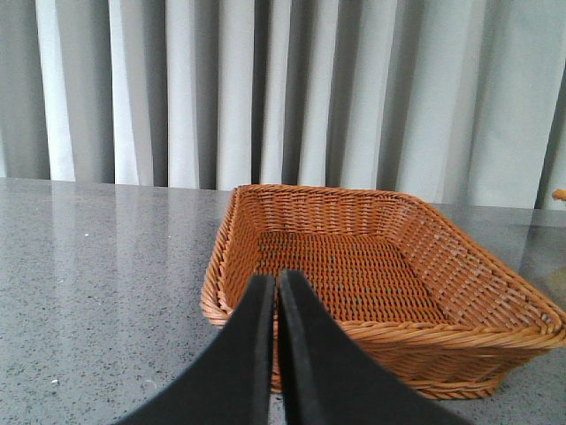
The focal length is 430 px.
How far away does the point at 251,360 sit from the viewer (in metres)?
0.073

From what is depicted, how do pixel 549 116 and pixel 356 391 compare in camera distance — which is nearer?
pixel 356 391

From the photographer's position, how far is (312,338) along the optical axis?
0.261 feet

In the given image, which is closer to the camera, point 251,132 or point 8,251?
point 8,251

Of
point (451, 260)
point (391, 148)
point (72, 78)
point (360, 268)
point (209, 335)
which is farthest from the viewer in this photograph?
point (391, 148)

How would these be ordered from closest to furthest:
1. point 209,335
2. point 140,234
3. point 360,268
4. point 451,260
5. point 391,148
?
1. point 209,335
2. point 451,260
3. point 360,268
4. point 140,234
5. point 391,148

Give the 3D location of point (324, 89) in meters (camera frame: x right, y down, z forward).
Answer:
(0.069, -0.177, 0.744)

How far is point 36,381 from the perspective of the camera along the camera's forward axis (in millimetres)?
295

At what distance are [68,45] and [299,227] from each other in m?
0.487

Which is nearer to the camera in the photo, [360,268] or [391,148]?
[360,268]

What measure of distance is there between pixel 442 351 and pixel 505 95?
2.042ft

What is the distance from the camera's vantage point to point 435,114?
75.0 cm

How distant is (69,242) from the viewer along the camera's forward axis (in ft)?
1.709

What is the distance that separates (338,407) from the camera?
0.060m

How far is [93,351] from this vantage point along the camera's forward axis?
1.080ft

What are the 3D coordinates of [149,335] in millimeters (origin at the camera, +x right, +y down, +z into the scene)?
(-109, 115, 353)

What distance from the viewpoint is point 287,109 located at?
0.767m

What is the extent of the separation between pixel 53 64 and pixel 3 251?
1.177 ft

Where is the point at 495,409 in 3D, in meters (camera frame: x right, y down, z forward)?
(0.145, 0.148, 0.298)

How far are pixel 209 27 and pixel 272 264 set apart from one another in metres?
0.466

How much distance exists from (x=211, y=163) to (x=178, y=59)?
0.625 ft

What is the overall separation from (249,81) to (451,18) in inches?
13.48

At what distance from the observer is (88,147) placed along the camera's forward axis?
0.766 meters
